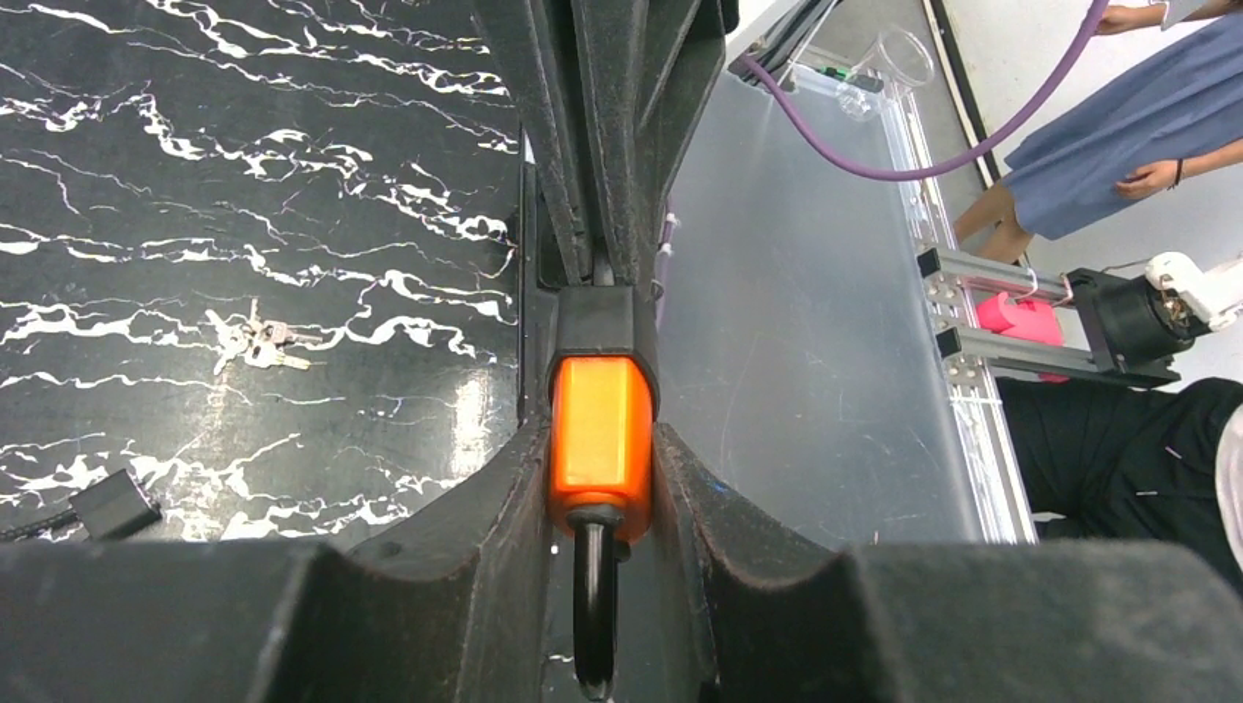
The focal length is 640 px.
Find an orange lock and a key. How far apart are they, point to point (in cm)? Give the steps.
Orange lock: at (601, 394), depth ≈ 11.4 cm
Key: at (266, 358), depth ≈ 44.5 cm
Difference in the image plane ≈ 24.1 cm
Depth difference = 44.5 − 11.4 = 33.1 cm
Straight-line distance = √(difference in the image plane² + depth difference²) = √(24.1² + 33.1²) = 40.9 cm
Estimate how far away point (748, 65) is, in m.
0.771
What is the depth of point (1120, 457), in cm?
86.7
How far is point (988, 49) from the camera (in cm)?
239.3
